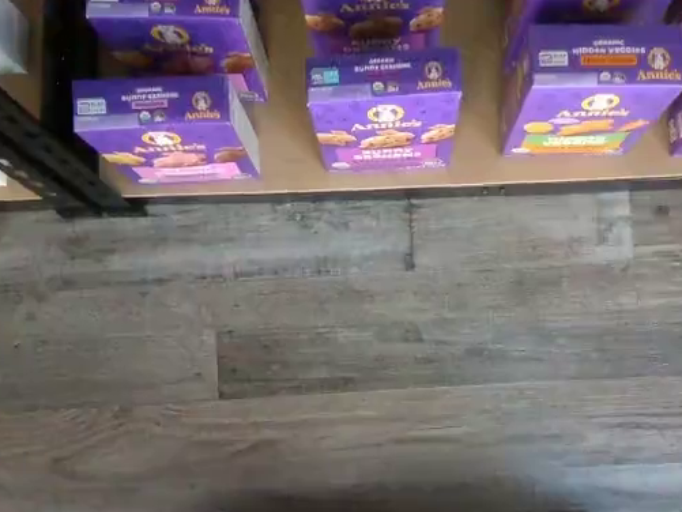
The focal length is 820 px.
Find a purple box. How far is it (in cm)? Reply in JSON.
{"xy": [170, 130], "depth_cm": 73.9}
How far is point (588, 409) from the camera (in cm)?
96.2
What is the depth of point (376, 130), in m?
0.80
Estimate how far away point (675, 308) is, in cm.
97.7
